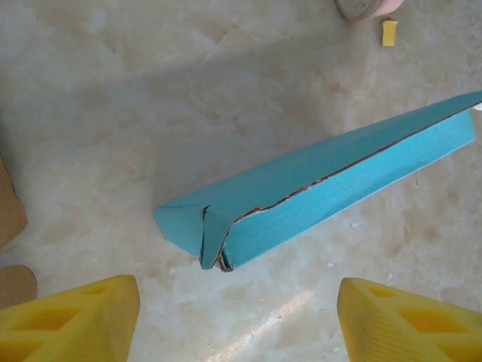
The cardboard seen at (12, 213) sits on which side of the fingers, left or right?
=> left
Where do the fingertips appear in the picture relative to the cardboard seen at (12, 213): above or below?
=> below
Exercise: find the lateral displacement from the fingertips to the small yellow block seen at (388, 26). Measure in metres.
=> 0.186 m to the right
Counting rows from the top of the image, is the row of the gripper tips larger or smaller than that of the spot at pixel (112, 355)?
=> smaller
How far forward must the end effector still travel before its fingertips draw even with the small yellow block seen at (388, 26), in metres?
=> 0.344 m
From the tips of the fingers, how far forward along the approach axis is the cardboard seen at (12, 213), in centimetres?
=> 9.3 cm
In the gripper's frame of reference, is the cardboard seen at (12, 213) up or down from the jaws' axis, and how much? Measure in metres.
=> 0.029 m down
